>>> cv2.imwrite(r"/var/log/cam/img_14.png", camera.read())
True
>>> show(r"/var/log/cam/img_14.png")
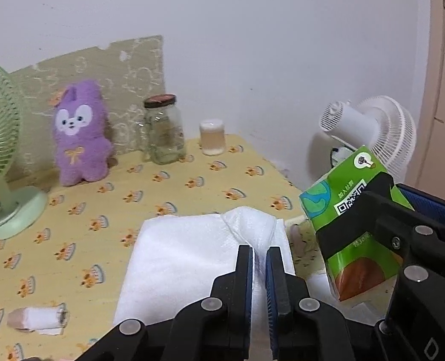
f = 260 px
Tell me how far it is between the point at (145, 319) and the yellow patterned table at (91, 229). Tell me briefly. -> It comes to 0.328 meters.
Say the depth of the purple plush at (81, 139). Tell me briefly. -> That's 0.484 meters.
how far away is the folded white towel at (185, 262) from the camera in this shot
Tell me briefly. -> The folded white towel at (185, 262) sits about 0.129 meters away.
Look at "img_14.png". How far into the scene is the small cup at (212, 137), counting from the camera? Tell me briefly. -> That's 0.571 meters.
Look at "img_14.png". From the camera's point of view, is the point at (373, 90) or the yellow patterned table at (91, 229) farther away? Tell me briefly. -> Looks like the point at (373, 90).
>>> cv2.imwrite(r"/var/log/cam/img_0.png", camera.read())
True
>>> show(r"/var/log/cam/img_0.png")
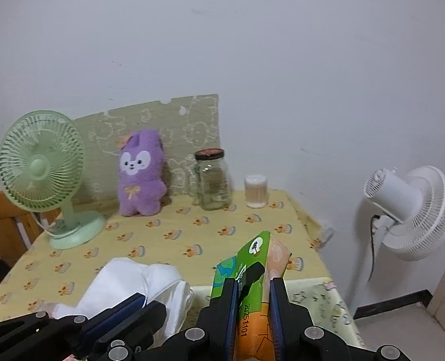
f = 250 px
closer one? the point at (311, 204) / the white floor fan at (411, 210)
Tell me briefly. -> The white floor fan at (411, 210) sits closer.
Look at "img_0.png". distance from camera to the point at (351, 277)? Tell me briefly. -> 0.823 meters or so.
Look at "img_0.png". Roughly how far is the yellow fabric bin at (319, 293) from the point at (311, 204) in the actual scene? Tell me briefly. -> About 0.544 meters apart.
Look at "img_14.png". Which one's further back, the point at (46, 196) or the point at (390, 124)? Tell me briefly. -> The point at (390, 124) is deeper.
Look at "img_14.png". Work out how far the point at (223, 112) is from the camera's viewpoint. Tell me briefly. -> Somewhere near 0.676 meters.
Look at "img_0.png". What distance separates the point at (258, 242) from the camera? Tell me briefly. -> It's 0.128 meters away.
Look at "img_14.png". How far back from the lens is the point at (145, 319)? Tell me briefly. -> The depth is 0.110 meters.
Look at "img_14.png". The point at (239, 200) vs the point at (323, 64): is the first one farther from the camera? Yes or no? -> no
